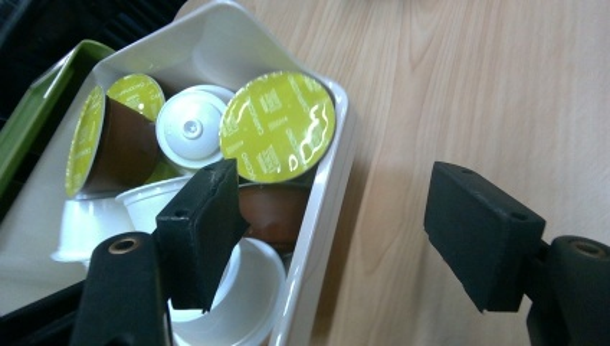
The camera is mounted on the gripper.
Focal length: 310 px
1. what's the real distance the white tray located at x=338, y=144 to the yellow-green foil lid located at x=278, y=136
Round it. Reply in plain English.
Straight-line distance, the white tray located at x=338, y=144 to the yellow-green foil lid located at x=278, y=136: 3 centimetres.
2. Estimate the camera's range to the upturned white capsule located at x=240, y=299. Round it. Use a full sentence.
The distance between the lens and the upturned white capsule located at x=240, y=299 is 11 centimetres.
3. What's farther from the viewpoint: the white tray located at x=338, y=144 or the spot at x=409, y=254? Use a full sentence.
Of the white tray located at x=338, y=144 and the spot at x=409, y=254, the more distant from the viewpoint is the spot at x=409, y=254.
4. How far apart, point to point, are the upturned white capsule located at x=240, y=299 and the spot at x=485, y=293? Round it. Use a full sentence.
The Euclidean distance from the upturned white capsule located at x=240, y=299 to the spot at x=485, y=293 measures 8 centimetres.
